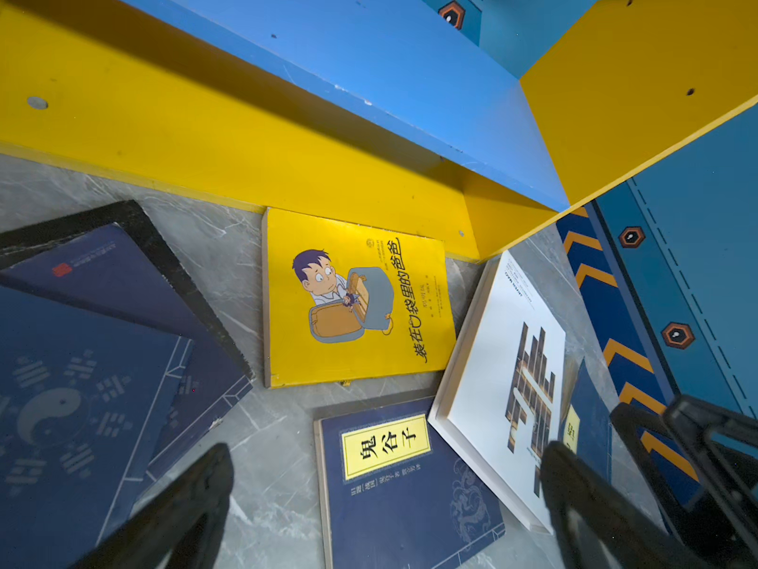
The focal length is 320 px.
**Question:** Considering only horizontal position, should the white book at column 496, row 409 be moved right or left to be centred in the frame?
**Answer:** left

**Question:** Is the white book at column 496, row 409 to the right of the navy book at column 64, row 378 or to the left of it, in the image?
**Answer:** right

**Question:** Would a robot that picked up the white book at column 496, row 409 and carried it to the navy book at column 64, row 378 need to move it farther from the camera or closer to the camera?
**Answer:** closer

